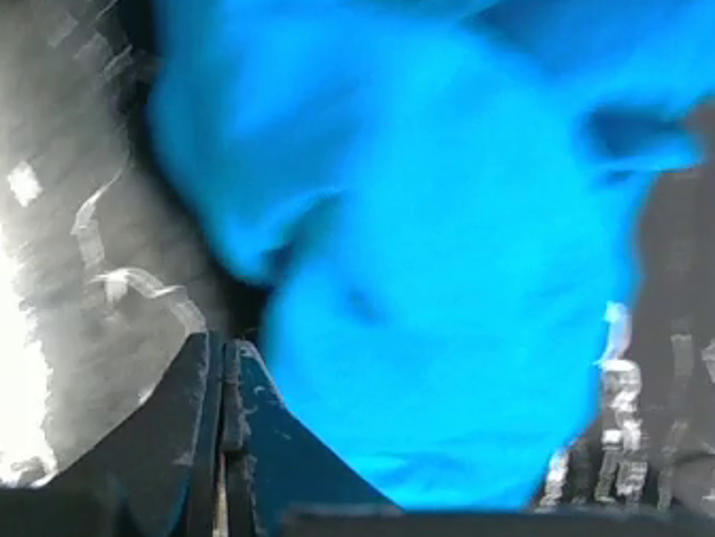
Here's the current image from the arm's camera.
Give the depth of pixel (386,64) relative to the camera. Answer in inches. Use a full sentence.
Along the camera's viewing axis, pixel (386,64) is 8.3 inches out.

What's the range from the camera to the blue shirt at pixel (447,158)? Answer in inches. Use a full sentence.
The blue shirt at pixel (447,158) has a depth from the camera of 8.7 inches.

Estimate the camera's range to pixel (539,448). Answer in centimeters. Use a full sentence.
From where the picture was taken, pixel (539,448) is about 34.1 centimeters away.

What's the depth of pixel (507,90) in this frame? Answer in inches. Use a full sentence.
The distance between the lens and pixel (507,90) is 8.9 inches.

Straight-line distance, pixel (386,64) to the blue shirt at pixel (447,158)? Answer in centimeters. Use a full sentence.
The 3D distance between pixel (386,64) and the blue shirt at pixel (447,158) comes to 3.0 centimeters.

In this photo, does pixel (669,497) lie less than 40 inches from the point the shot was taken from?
Yes

